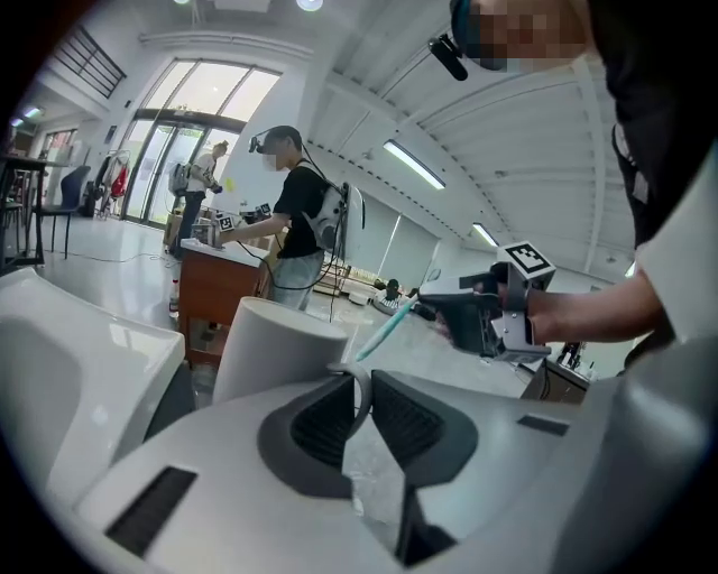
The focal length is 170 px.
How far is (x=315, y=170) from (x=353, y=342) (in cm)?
192.0

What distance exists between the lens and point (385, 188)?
3745 millimetres

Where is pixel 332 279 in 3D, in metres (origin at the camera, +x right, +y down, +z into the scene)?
(-0.675, -0.207, 4.069)

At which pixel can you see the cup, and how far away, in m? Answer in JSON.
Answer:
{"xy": [281, 343], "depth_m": 0.081}

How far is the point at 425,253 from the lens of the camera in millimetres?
5034

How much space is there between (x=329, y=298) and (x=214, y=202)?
297.0cm

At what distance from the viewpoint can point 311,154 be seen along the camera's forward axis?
9.328ft

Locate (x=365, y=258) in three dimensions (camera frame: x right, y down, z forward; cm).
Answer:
(12.8, -78.7, 439.0)

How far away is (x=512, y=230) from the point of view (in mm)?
3067

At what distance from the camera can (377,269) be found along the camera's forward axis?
4.657 m

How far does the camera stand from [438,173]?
8.172 feet

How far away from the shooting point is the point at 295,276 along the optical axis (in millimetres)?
929

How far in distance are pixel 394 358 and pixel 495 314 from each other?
208.5 cm

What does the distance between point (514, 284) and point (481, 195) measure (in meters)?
3.505

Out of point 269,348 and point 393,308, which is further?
point 393,308

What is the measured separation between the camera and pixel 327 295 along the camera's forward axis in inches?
145.40

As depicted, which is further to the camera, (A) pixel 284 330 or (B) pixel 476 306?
(B) pixel 476 306
